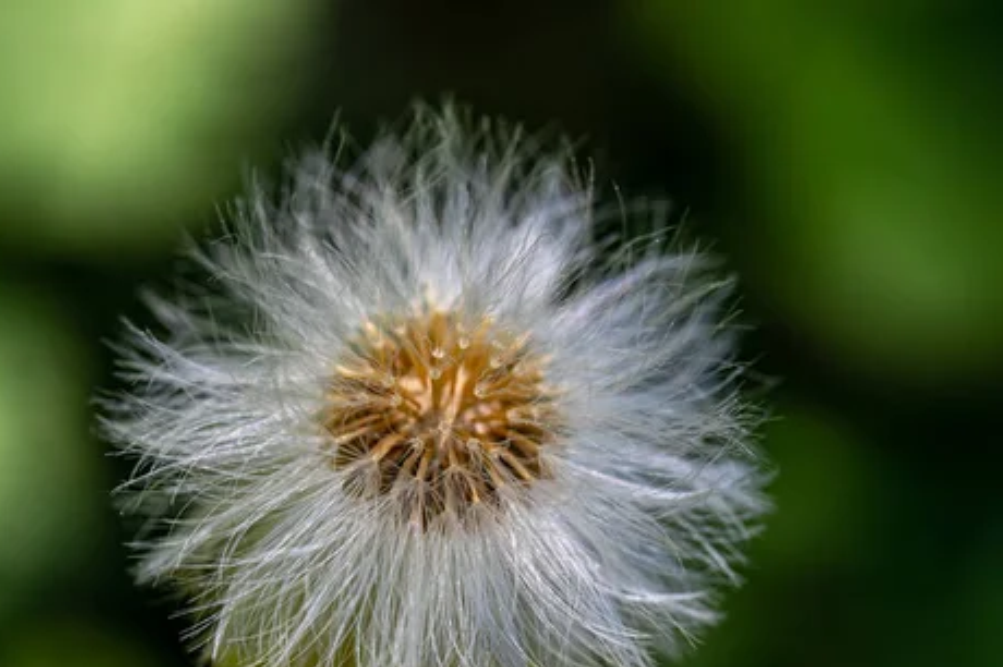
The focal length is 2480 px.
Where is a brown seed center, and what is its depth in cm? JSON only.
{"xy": [439, 413], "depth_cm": 10.5}
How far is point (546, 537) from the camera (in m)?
0.10
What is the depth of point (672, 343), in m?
0.11
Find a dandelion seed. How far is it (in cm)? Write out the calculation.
Pixel: (441, 437)
Edge pixels: (127, 384), (762, 482)
Apparent span = sqrt((762 - 127)^2 + (482 - 384)^2) = 643 px
True span ≈ 2.7 cm
Depth = focal length * true span / apparent span = 2480 * 2.7 / 643 = 10.4 cm
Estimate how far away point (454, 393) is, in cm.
10.5
